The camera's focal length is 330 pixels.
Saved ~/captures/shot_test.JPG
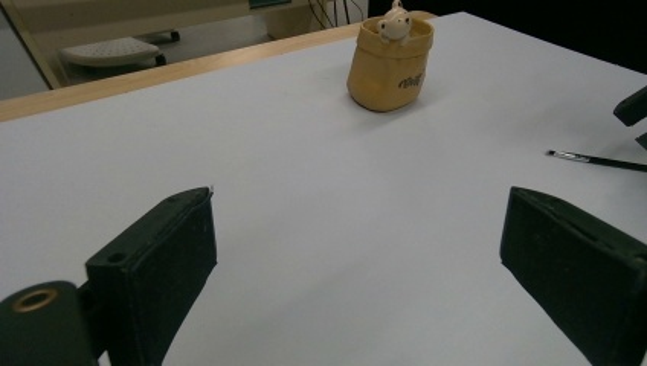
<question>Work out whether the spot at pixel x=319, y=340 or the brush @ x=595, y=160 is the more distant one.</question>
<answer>brush @ x=595, y=160</answer>
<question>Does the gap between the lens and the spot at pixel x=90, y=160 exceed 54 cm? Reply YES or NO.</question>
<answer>NO.</answer>
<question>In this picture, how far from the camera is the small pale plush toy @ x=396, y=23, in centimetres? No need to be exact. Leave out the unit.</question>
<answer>29</answer>
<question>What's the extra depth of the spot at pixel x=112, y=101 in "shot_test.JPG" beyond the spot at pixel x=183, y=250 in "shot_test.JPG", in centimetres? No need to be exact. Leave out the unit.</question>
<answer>28</answer>
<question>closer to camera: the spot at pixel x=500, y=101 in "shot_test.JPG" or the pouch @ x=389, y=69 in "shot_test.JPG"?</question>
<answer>pouch @ x=389, y=69 in "shot_test.JPG"</answer>
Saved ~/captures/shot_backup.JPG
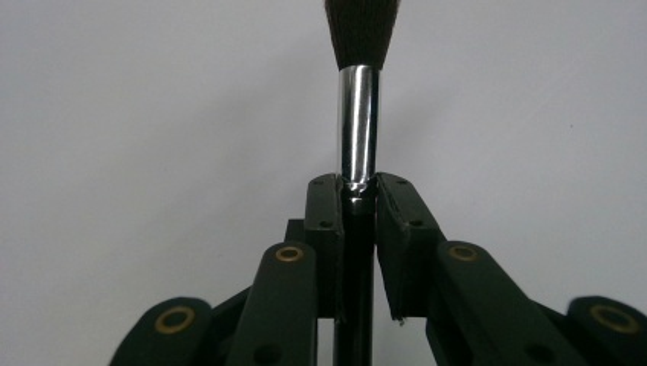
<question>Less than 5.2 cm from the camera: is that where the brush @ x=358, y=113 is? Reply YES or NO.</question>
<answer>NO.</answer>
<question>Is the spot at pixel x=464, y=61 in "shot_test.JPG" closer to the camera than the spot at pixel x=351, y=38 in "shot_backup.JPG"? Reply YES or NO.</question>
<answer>NO.</answer>
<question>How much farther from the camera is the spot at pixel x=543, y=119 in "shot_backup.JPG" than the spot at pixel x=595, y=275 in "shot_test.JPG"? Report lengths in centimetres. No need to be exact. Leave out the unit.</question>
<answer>12</answer>
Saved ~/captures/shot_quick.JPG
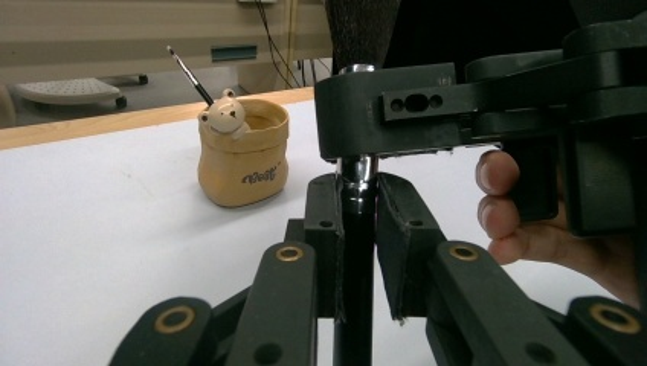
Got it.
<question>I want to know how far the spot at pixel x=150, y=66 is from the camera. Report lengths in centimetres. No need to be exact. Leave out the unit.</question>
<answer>136</answer>
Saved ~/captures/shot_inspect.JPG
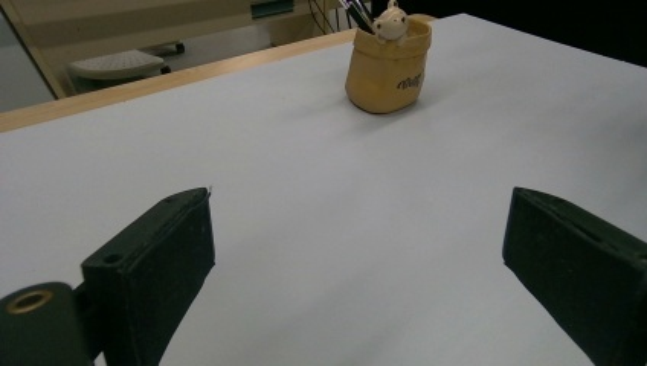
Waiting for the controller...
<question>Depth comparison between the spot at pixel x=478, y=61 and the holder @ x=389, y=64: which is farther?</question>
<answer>spot at pixel x=478, y=61</answer>
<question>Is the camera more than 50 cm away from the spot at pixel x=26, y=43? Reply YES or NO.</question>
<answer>YES.</answer>
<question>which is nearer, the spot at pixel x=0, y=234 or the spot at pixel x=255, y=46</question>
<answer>spot at pixel x=0, y=234</answer>
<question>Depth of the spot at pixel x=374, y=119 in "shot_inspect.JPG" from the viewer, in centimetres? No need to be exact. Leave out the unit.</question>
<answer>35</answer>
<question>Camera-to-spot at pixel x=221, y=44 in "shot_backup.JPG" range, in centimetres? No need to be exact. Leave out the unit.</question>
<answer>20</answer>
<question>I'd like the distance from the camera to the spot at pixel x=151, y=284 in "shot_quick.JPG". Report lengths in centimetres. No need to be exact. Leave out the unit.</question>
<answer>23</answer>
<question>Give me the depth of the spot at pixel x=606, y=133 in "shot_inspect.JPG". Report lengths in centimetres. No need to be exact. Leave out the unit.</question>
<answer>33</answer>
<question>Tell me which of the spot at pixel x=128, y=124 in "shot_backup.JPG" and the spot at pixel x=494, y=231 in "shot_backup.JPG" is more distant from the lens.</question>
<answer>spot at pixel x=128, y=124 in "shot_backup.JPG"</answer>
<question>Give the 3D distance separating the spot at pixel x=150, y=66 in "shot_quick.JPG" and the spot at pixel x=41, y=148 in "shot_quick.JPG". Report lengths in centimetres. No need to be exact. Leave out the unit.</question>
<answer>118</answer>
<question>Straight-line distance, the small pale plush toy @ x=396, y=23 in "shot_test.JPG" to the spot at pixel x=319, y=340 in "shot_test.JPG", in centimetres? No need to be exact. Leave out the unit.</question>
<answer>26</answer>
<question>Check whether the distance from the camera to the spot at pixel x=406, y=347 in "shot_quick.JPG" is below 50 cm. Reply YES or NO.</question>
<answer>YES.</answer>
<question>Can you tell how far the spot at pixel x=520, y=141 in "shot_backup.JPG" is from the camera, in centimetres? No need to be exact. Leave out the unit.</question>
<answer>18</answer>
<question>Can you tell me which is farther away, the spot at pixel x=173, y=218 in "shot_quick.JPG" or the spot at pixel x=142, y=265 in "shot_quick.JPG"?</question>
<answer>spot at pixel x=173, y=218 in "shot_quick.JPG"</answer>
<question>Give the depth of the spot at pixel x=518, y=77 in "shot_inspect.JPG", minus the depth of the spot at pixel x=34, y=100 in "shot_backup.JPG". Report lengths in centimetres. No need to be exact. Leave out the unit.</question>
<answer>24</answer>
